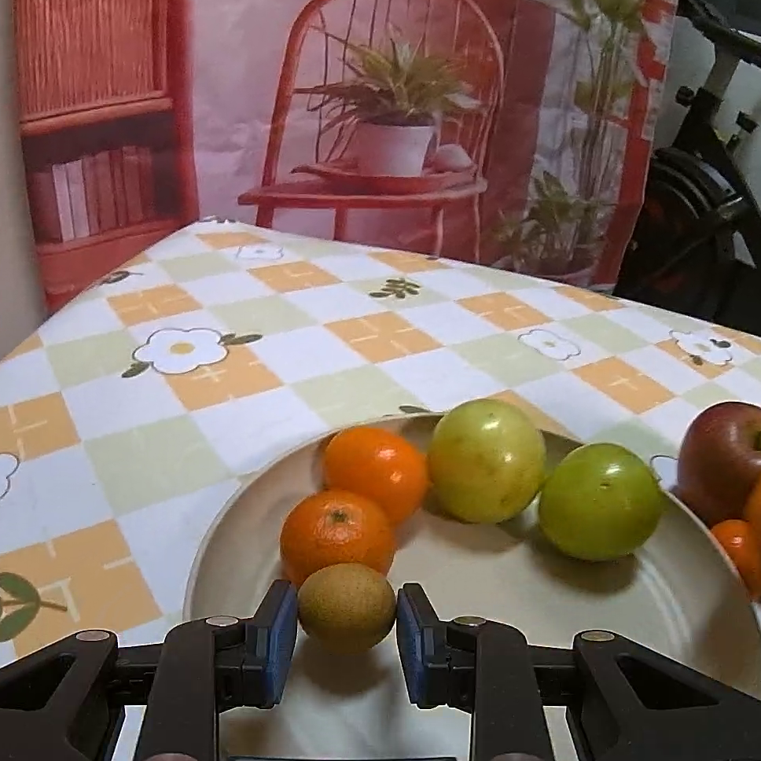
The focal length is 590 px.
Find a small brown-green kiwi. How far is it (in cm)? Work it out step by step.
Pixel: (343, 601)
Endpoints: (346, 563), (346, 652)
Size in pixels = 652 - 563 = 89 px
True size ~ 2.4 cm
Depth = focal length * true size / size in pixels = 590 * 2.4 / 89 = 15.9 cm
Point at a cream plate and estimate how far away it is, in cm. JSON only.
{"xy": [675, 597], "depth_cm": 19.9}
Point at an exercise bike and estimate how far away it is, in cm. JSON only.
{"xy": [679, 264], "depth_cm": 120.0}
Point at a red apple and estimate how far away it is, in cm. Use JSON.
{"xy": [732, 441], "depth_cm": 21.2}
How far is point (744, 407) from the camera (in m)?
0.223
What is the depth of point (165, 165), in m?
0.651
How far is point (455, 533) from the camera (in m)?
0.227
